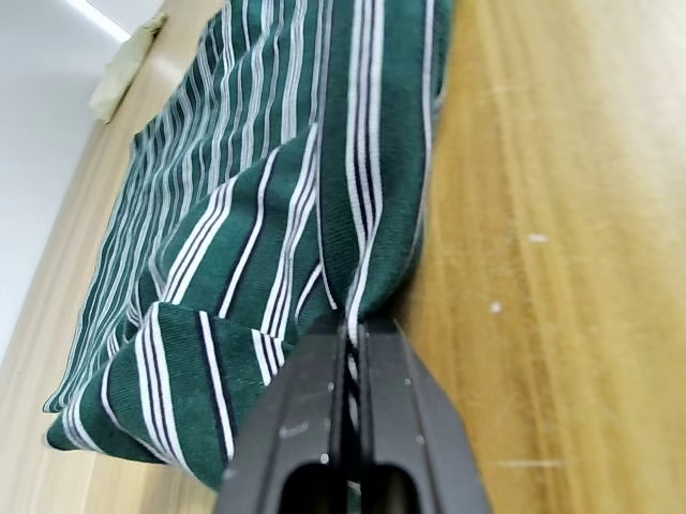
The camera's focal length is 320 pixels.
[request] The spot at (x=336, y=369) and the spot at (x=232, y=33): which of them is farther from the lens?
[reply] the spot at (x=232, y=33)
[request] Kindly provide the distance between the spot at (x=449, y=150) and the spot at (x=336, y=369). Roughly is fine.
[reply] around 0.08 metres
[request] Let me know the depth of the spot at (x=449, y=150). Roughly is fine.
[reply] around 0.11 metres
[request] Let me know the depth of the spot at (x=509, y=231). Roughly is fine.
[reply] around 0.09 metres
